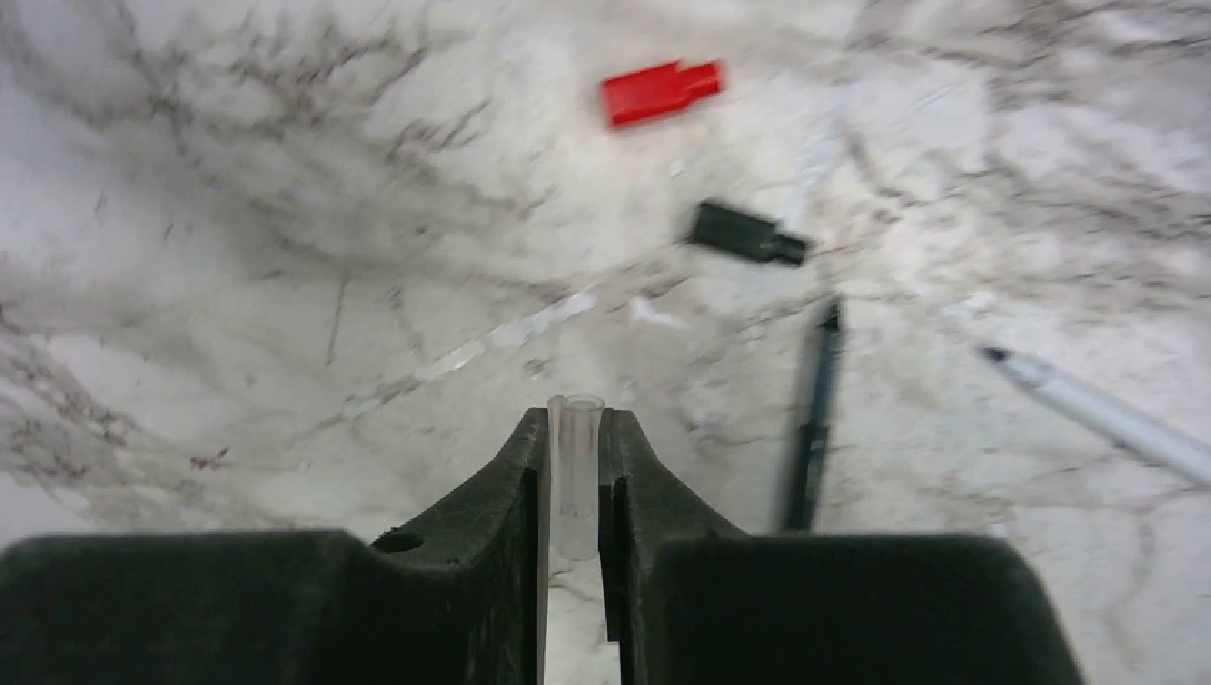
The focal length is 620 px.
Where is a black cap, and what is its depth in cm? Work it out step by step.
Pixel: (741, 234)
Endpoints: (696, 219), (805, 251)
Span in the image = sqrt((805 - 696)**2 + (251 - 219)**2) = 114 px
Actual span ~ 3.3 cm
Distance from the camera = focal length * actual span / span in the image = 620 * 3.3 / 114 = 17.9 cm
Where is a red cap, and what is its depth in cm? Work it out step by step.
Pixel: (649, 93)
Endpoints: (604, 105), (721, 74)
Span in the image = sqrt((721 - 604)**2 + (105 - 74)**2) = 121 px
Actual span ~ 3.3 cm
Distance from the camera = focal length * actual span / span in the image = 620 * 3.3 / 121 = 16.9 cm
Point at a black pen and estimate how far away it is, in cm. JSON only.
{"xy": [817, 374], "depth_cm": 18.8}
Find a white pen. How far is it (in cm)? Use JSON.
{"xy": [1078, 400], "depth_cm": 18.2}
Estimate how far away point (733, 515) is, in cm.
19.9
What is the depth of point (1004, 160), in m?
0.177
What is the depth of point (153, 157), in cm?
19.1
